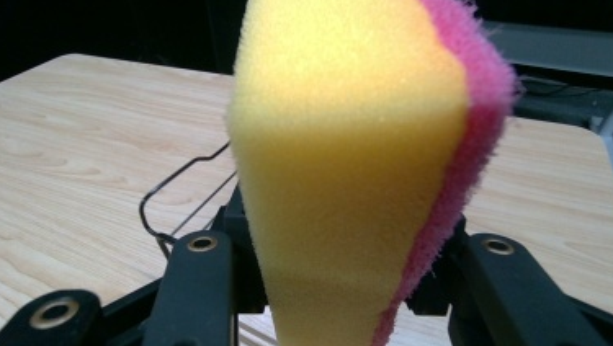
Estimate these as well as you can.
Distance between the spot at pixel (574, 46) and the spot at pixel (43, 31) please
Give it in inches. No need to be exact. 70 in
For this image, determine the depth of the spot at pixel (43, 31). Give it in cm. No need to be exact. 111 cm
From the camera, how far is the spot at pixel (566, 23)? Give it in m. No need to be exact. 1.29 m
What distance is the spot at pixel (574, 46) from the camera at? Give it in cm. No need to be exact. 125 cm
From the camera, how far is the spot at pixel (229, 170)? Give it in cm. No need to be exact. 35 cm
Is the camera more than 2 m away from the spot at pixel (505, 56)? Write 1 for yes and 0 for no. 0
